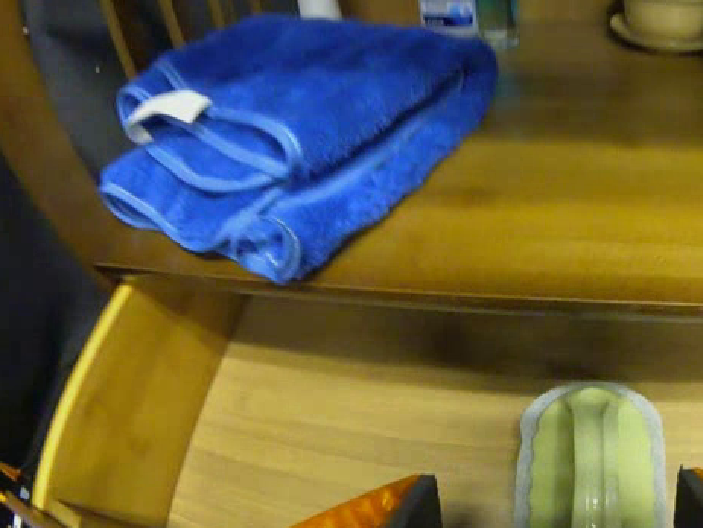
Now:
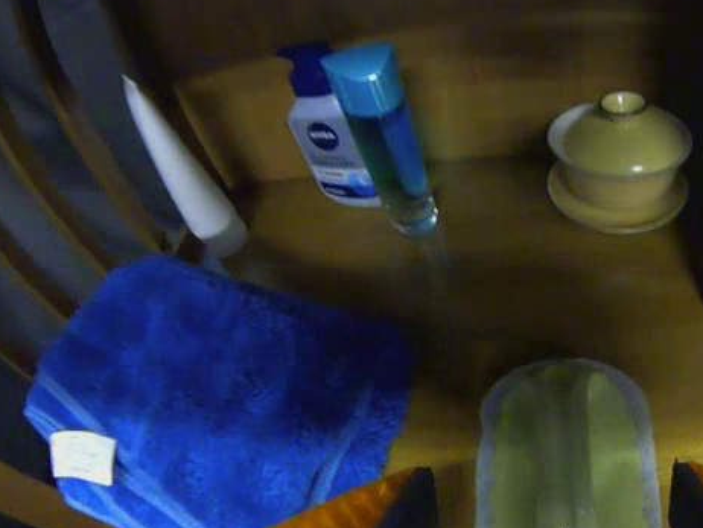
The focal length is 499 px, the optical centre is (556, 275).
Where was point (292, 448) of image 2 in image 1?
[397, 73]
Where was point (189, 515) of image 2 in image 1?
[272, 116]
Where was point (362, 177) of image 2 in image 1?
[464, 6]
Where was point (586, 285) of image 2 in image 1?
[638, 79]
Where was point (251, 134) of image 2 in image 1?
out of view
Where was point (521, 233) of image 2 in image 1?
[587, 56]
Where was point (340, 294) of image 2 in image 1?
hidden
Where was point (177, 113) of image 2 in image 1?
out of view
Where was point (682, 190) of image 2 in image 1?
out of view
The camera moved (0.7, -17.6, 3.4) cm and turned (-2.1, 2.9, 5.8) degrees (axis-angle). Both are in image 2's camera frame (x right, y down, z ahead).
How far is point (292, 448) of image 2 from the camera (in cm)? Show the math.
Same point in image 1: (397, 73)
Lens distortion: too large to triangulate
Estimated depth: about 16.2 cm
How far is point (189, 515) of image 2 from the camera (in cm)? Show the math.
Same point in image 1: (272, 116)
Lens distortion: too large to triangulate
Estimated depth: about 13.1 cm
